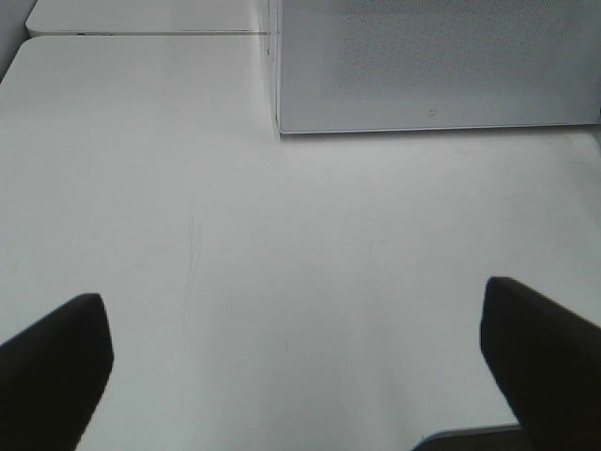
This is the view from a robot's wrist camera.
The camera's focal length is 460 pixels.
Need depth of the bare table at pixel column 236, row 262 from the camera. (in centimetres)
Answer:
It's about 43.7 cm away.
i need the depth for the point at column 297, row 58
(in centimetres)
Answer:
The point at column 297, row 58 sits about 46.1 cm away.
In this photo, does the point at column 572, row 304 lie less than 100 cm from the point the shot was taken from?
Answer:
Yes
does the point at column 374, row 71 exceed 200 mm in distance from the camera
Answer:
Yes
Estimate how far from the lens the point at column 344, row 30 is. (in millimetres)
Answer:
It's about 449 mm away.
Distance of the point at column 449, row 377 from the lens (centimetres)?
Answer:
Maybe 37.1 cm.
